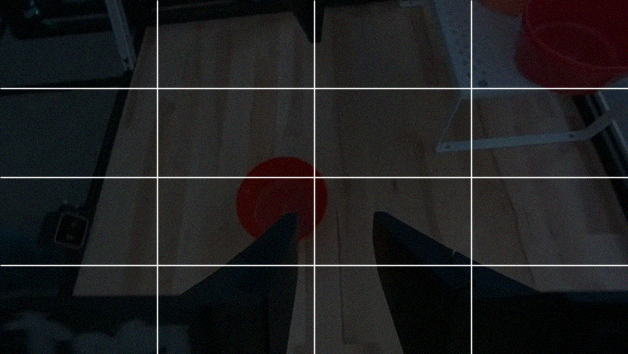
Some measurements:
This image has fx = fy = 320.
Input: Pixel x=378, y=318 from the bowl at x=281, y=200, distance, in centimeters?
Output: 19.4
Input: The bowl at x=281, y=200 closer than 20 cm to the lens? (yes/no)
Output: No.
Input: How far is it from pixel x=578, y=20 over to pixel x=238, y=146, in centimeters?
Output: 44.9
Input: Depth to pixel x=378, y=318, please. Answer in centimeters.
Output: 38.0
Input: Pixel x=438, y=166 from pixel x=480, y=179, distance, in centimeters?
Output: 5.8
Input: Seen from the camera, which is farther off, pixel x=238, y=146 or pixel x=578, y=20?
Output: pixel x=238, y=146
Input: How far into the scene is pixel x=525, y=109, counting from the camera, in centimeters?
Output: 47.3
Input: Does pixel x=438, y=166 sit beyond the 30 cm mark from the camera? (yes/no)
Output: Yes.
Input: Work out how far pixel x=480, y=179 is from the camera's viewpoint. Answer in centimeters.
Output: 43.7
